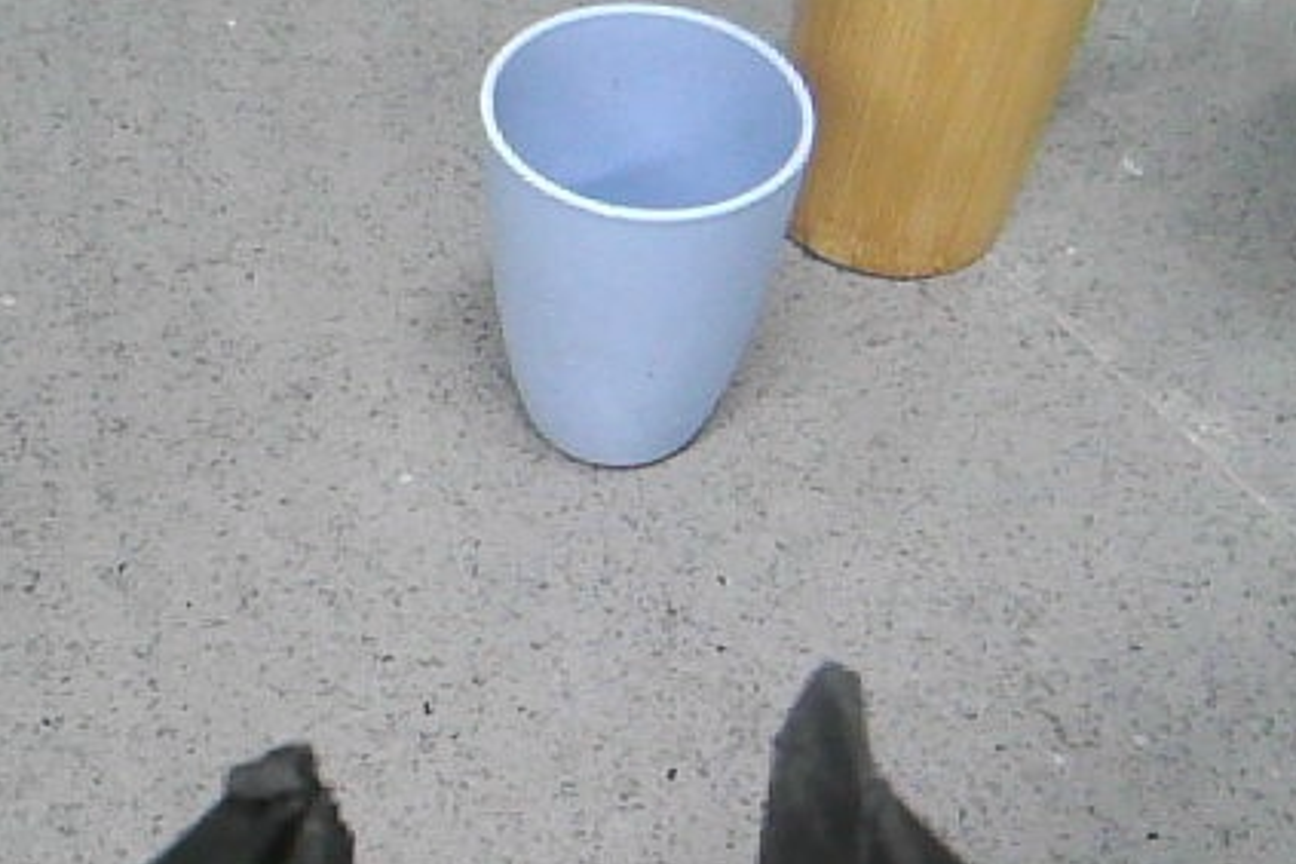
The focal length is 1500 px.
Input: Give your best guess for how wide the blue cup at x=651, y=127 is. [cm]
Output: 6.9 cm.
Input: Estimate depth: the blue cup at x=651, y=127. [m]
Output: 0.397 m.
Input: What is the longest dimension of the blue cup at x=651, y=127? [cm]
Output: 11.8 cm.
